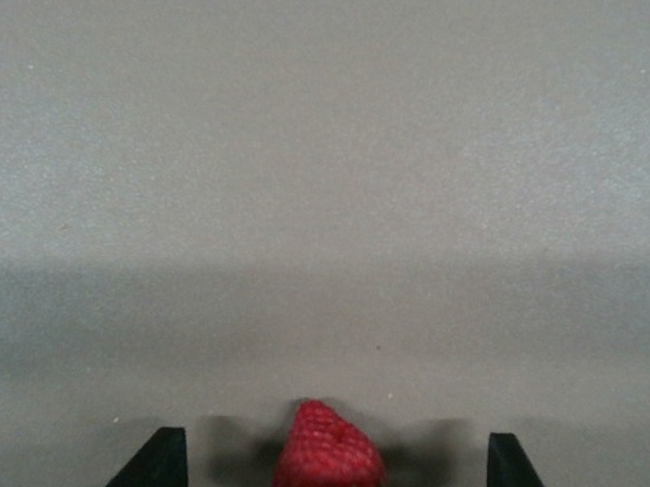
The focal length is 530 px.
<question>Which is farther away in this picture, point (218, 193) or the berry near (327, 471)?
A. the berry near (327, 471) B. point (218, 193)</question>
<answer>B</answer>
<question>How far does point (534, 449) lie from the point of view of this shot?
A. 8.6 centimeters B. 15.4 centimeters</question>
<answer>B</answer>
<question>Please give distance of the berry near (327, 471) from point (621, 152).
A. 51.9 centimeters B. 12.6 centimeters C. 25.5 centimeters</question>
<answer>B</answer>
